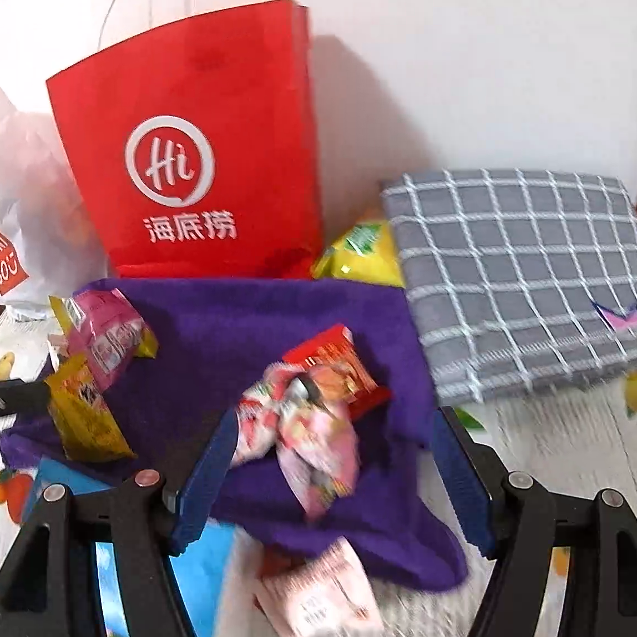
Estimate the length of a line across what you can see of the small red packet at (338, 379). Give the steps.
True span ≈ 6.9 cm
Endpoints: (311, 338), (362, 414)
Apparent span = √((362 - 311)² + (414 - 338)²) = 92 px
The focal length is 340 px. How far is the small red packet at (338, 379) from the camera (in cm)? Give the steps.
Distance = focal length × true span / apparent span = 340 × 6.9 / 92 = 25.5 cm
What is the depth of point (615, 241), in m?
0.293
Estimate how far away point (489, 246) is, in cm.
29.5
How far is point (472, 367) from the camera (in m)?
0.233
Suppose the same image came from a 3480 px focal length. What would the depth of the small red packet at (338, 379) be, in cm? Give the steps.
Distance = focal length × true span / apparent span = 3480 × 6.9 / 92 = 261.0 cm
